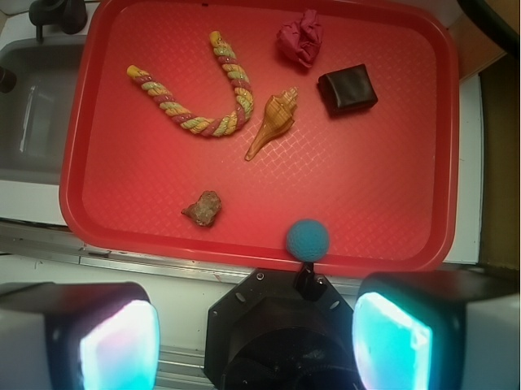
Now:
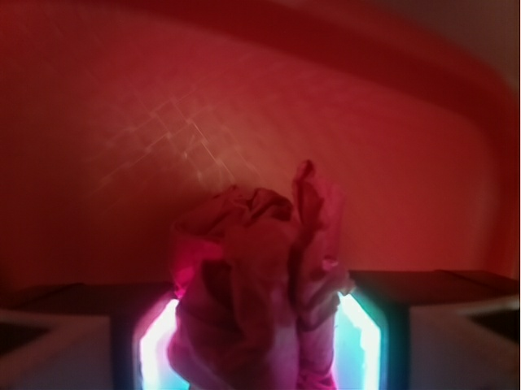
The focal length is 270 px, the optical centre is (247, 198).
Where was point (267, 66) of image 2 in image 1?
[324, 17]
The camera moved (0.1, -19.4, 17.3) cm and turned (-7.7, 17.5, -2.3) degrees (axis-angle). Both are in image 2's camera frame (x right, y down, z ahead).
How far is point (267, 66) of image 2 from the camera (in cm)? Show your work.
Same point in image 1: (324, 17)
Lens distortion: too large to triangulate
Depth by eye ~ 10.8 cm
